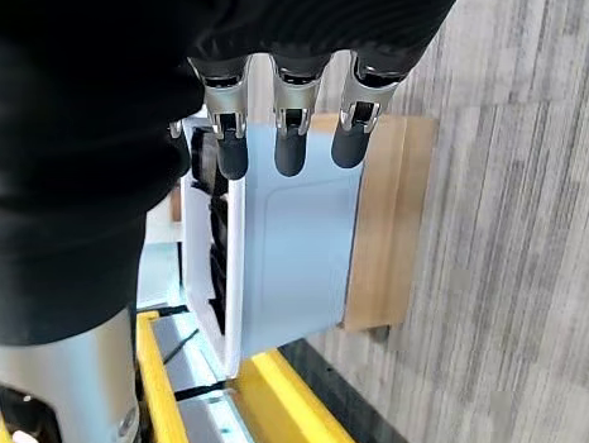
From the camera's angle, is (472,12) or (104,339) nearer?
(104,339)

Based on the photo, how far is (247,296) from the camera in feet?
2.055

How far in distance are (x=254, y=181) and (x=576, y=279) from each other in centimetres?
44.6

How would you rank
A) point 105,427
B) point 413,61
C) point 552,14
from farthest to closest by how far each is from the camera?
point 552,14
point 413,61
point 105,427

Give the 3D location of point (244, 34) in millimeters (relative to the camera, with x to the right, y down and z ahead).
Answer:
(-9, -35, 75)

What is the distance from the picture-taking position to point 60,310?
0.192 feet

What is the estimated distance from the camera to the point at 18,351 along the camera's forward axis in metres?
0.059

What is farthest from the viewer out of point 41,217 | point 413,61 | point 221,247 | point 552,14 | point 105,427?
point 221,247

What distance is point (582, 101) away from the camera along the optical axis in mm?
525

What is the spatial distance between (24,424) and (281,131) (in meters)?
0.133

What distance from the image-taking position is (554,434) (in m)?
0.586

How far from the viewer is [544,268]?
58.5 centimetres

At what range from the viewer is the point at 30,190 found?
0.050 metres

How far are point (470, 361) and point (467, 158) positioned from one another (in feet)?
1.115

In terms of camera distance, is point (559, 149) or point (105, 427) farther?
point (559, 149)

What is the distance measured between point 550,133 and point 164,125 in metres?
0.624

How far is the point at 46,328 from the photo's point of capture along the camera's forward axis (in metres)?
0.059

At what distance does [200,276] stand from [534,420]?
24.77 inches

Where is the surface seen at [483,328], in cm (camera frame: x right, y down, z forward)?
(30.6, 17.5, 67.2)

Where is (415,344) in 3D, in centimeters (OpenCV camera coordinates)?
(23.7, 24.5, 80.6)

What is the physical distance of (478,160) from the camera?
0.655m

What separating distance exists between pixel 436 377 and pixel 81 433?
80.2 centimetres

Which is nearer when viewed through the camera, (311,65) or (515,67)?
(311,65)
